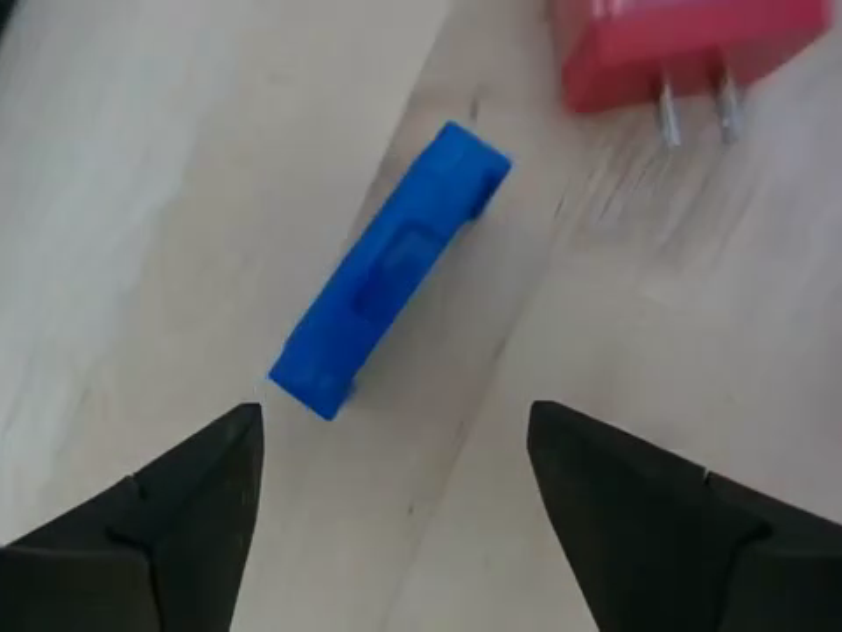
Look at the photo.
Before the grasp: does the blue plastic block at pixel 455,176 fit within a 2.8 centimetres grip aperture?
Yes
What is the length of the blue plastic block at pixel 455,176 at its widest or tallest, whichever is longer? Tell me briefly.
Roughly 5.8 centimetres at its longest.
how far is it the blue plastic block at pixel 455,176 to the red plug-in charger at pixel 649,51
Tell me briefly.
4.8 centimetres
